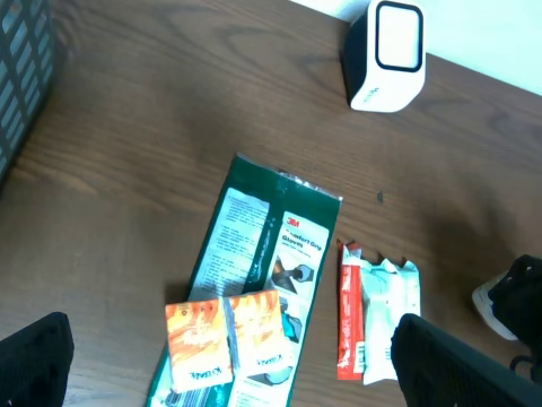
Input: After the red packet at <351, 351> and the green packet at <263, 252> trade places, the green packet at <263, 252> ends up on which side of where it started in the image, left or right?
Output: Right
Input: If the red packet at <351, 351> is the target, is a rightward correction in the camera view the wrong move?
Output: No
